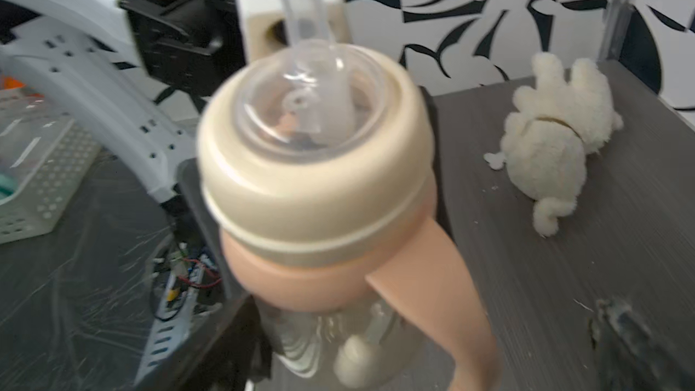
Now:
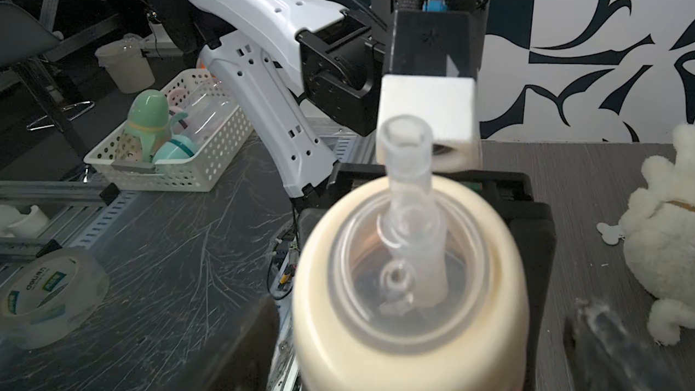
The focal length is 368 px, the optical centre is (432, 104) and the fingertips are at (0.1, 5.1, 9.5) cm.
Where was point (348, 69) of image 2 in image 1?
[190, 28]
